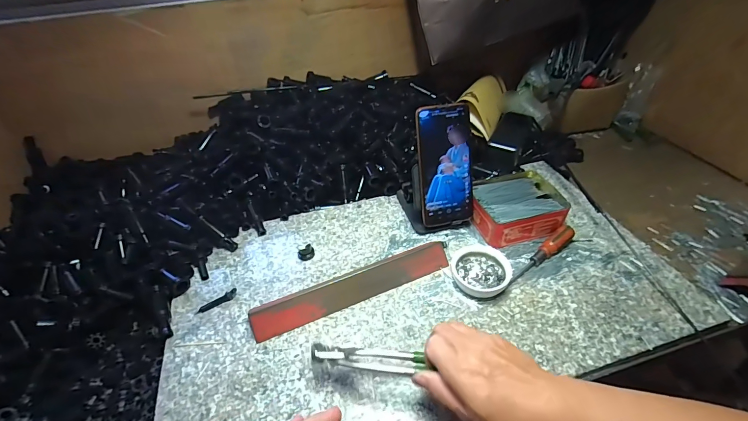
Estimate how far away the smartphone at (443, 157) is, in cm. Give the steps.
Edge pixels: (441, 104), (447, 226)
True span across the line of sight ≈ 17.1 cm
Span in the image = √((447 - 441)² + (226 - 104)²) = 122 px
Focal length ≈ 360 px
Depth = focal length × true span / span in the image = 360 × 17.1 / 122 = 50.5 cm
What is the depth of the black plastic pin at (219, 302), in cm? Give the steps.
Edge pixels: (196, 313), (236, 290)
True span across the line of sight ≈ 5.9 cm
Span in the image = √((236 - 196)² + (313 - 290)²) = 46 px
Depth = focal length × true span / span in the image = 360 × 5.9 / 46 = 46.2 cm
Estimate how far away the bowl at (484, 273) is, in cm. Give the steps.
Edge pixels: (450, 271), (512, 271)
True span across the line of sight ≈ 8.0 cm
Span in the image = 512 - 450 = 62 px
Depth = focal length × true span / span in the image = 360 × 8.0 / 62 = 46.5 cm
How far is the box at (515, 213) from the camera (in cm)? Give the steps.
Edge pixels: (473, 209), (570, 209)
True span across the line of sight ≈ 14.6 cm
Span in the image = 570 - 473 = 97 px
Depth = focal length × true span / span in the image = 360 × 14.6 / 97 = 54.2 cm
